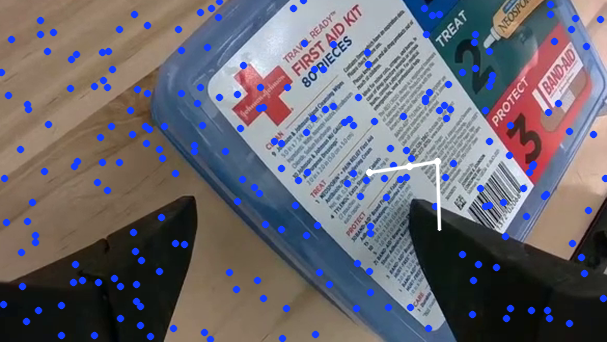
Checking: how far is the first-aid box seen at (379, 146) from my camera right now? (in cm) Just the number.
10

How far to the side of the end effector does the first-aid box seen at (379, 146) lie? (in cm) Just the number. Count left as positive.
-2

